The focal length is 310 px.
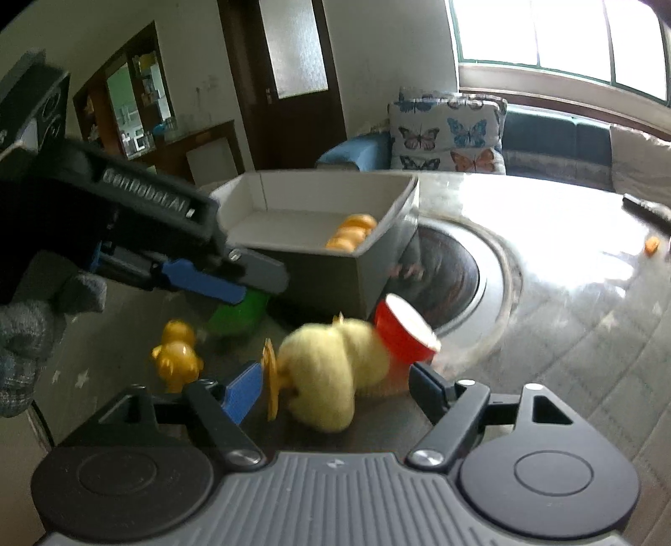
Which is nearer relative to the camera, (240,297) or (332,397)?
(332,397)

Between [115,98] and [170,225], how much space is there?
451.1 centimetres

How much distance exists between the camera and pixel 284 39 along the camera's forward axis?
184.2 cm

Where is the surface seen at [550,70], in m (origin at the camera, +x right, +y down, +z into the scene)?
(1.660, -1.691, 1.494)

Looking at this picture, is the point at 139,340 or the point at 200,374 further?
the point at 139,340

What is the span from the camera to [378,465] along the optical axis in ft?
0.18

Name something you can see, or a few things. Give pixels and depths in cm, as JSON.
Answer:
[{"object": "plush chick", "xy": [331, 370], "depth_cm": 17.1}]

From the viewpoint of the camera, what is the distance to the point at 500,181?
18.69 inches

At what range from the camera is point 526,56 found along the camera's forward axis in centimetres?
154.7

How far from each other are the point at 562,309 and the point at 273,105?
2.55 metres

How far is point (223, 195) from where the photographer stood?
0.43 meters

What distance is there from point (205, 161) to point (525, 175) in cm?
250.7

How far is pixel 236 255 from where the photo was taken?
0.14 meters

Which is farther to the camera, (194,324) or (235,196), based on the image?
(235,196)

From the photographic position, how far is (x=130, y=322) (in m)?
0.31

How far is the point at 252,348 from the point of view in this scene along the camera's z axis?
0.833 feet

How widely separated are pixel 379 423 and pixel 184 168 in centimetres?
302.2

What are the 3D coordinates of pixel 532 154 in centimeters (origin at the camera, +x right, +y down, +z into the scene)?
(110.8, -76.3, 136.2)
